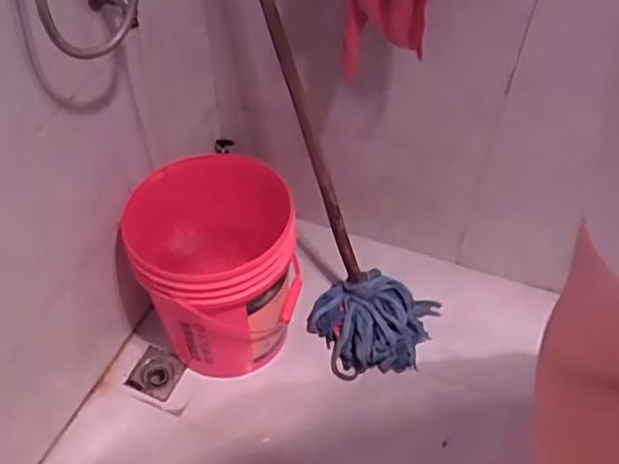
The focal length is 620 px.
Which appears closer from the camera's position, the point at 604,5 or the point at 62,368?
the point at 604,5

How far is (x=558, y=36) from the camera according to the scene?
3.299 ft

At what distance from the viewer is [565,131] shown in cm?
112.4

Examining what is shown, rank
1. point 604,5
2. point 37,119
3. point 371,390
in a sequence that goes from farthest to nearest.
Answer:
point 371,390
point 604,5
point 37,119

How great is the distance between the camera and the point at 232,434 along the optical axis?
1.133m

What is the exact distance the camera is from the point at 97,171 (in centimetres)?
105.4

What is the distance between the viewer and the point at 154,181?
43.91 inches

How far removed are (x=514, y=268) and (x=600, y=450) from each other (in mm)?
1068

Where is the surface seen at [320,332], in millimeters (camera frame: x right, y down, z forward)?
(20, 210, 1290)

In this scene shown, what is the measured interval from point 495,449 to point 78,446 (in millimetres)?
757

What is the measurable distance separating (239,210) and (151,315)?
1.012 feet

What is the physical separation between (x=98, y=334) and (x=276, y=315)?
36.9cm

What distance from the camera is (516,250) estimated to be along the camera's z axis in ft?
4.239

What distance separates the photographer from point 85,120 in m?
0.965

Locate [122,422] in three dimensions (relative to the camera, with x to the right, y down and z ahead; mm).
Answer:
(-365, 374, 1151)

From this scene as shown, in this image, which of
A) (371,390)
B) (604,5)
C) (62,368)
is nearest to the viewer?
(604,5)

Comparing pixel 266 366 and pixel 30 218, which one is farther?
pixel 266 366

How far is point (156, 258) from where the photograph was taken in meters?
1.168

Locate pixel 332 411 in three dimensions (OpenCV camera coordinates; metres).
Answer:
(0.041, 0.341, 1.172)

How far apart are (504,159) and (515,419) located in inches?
18.12

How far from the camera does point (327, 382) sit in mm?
1224

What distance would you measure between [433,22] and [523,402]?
0.681 metres

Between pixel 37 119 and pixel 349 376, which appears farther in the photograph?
pixel 349 376
